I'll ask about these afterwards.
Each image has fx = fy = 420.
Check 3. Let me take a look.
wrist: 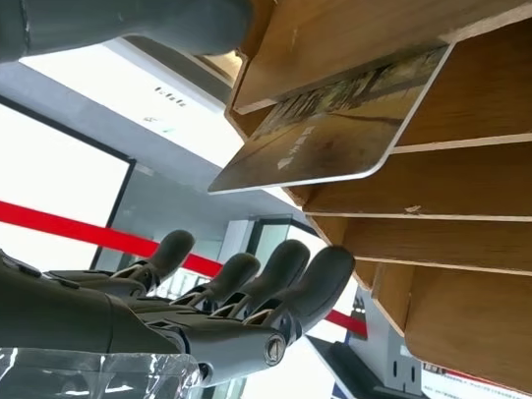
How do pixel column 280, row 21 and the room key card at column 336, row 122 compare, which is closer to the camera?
the room key card at column 336, row 122
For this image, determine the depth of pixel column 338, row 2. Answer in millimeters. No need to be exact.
124 mm
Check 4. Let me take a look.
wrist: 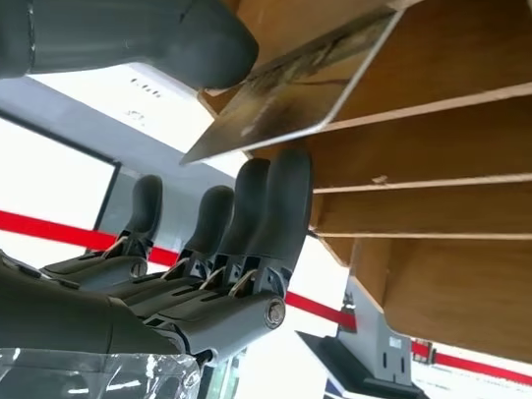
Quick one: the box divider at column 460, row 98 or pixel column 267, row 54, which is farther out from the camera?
pixel column 267, row 54
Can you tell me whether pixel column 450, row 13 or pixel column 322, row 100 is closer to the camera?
pixel column 322, row 100
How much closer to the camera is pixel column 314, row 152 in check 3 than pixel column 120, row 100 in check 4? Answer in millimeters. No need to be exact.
206 mm
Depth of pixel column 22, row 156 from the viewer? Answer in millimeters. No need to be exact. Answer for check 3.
2948 mm
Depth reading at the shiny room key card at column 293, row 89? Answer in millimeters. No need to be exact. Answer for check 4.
99 mm
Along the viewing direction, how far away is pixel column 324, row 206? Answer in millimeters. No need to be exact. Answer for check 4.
180 mm
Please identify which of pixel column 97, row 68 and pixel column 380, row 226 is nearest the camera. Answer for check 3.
pixel column 380, row 226
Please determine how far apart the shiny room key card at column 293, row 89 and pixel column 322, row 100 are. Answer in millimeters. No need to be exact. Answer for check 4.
18 mm
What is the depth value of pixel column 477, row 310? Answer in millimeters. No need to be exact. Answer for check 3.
176 mm
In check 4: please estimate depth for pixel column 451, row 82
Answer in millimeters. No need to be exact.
103 mm
